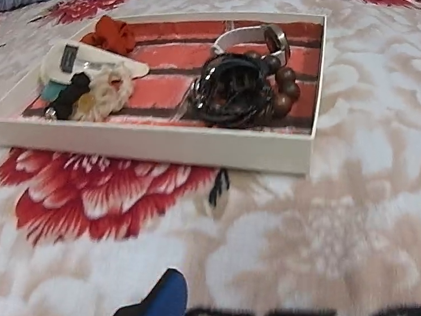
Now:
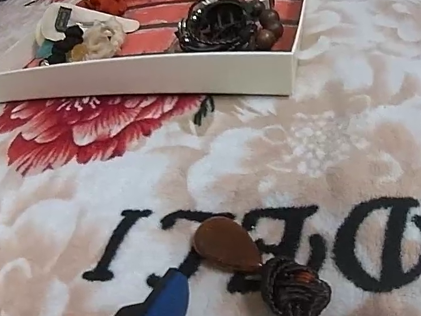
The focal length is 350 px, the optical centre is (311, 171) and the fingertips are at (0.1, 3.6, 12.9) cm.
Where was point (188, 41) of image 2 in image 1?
[202, 107]
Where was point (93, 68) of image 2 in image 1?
[102, 133]
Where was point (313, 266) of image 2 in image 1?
out of view
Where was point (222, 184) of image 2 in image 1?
[241, 280]
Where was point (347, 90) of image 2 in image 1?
[365, 175]
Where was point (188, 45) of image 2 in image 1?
[202, 111]
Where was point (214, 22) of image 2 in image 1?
[228, 83]
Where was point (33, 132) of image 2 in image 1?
[41, 191]
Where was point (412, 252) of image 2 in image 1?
out of view
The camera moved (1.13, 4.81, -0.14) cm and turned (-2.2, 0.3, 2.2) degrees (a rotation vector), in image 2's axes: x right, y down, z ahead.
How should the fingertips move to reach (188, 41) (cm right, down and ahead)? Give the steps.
Match in image 1: (202, 107)
Lens distortion: too large to triangulate
Depth ≈ 25.4 cm
Right of the camera ≈ -9.8 cm
Down from the camera ≈ -10.4 cm
From the fingertips = (right, down, depth) - fingertips = (-9.8, -10.4, 25.4) - (0.1, 3.6, 12.9) = (-9.9, -14.0, 12.5) cm
Is that point where the fingertips would close? no
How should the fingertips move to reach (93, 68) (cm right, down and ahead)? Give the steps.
Match in image 1: (102, 133)
Lens distortion: too large to triangulate
Depth ≈ 22.5 cm
Right of the camera ≈ -17.0 cm
Down from the camera ≈ -8.0 cm
From the fingertips = (right, down, depth) - fingertips = (-17.0, -8.0, 22.5) - (0.1, 3.6, 12.9) = (-17.1, -11.6, 9.6) cm
Is that point where the fingertips would close? no
